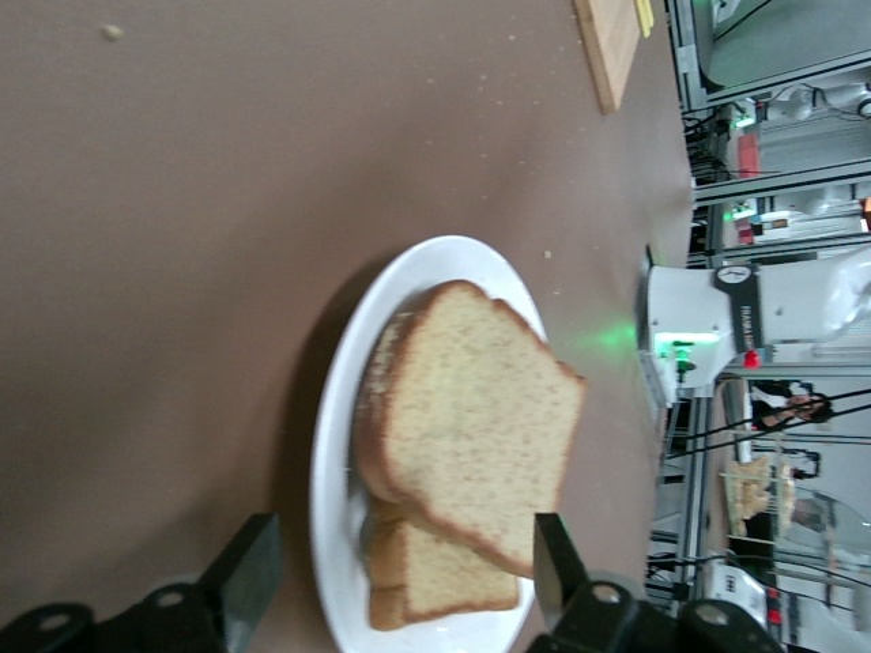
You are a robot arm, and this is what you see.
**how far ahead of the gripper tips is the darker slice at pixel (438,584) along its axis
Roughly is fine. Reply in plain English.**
Moving straight along its axis, the tool tip reaches the level of the darker slice at pixel (438,584) after 7 cm.

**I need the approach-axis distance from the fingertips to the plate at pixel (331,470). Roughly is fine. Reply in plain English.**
The forward distance from the fingertips along the tool axis to the plate at pixel (331,470) is 4 cm.

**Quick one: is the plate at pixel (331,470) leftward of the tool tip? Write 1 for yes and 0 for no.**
1

